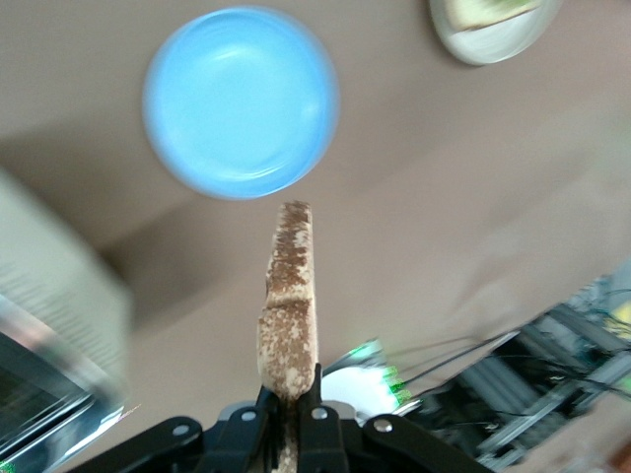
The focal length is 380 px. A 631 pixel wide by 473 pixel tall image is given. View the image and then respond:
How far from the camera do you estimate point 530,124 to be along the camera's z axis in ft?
2.02

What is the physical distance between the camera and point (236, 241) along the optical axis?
0.51m

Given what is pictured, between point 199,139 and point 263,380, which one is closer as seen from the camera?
point 263,380

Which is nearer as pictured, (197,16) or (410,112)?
(197,16)

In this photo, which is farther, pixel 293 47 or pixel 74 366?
pixel 293 47

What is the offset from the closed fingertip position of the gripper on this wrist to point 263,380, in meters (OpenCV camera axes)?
(-0.009, -0.013, -0.029)

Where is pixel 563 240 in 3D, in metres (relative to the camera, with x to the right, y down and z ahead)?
(0.513, 0.001, 0.794)

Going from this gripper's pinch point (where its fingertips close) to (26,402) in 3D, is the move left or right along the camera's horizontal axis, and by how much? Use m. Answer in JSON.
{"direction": "left", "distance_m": 0.225}

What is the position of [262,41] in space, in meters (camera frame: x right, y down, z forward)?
(-0.060, -0.212, 0.405)

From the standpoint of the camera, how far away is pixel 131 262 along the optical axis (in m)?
0.47

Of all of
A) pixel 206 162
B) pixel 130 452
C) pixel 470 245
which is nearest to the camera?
pixel 130 452

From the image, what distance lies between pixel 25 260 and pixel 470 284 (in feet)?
2.26

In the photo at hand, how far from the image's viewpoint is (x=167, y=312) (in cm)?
51.5

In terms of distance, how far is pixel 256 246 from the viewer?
524mm

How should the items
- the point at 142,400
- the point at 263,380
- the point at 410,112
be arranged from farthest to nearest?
1. the point at 142,400
2. the point at 410,112
3. the point at 263,380

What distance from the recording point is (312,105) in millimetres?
456

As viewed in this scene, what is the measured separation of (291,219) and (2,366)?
26.6 cm

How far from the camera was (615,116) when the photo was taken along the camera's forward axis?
68.5cm

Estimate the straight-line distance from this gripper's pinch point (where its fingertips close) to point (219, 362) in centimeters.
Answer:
46.3

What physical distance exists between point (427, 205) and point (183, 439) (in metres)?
0.56

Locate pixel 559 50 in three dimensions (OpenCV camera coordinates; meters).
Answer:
(0.365, -0.288, 0.573)

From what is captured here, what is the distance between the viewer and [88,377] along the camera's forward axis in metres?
0.31

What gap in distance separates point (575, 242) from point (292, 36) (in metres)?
0.74

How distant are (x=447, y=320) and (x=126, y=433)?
1.952 ft

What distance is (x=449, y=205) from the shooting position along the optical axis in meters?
0.63

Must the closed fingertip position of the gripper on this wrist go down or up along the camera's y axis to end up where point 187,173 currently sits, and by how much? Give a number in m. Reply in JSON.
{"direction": "up", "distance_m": 0.137}

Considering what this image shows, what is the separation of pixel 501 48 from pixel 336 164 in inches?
10.81
